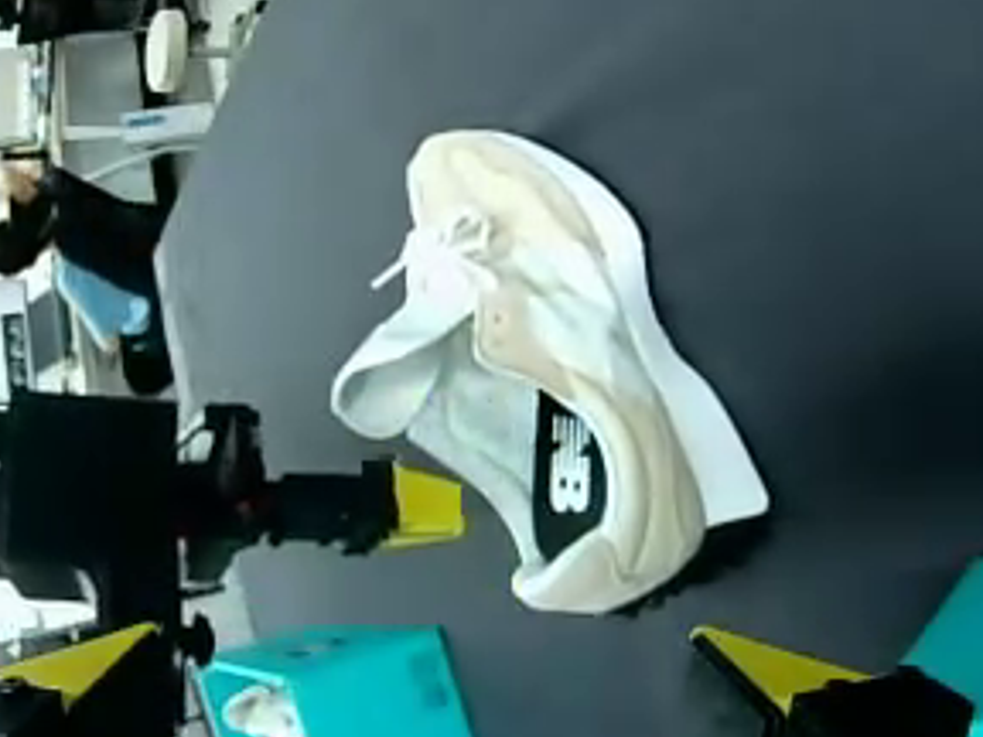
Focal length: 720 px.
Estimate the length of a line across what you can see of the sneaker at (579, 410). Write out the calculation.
True span ≈ 19.9 cm
Edges: (408, 239), (702, 533)
Span in pixels = sqrt((702 - 408)^2 + (533 - 239)^2) = 416 px
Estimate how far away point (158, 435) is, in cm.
23.1
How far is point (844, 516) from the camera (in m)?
0.28
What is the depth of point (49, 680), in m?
0.08
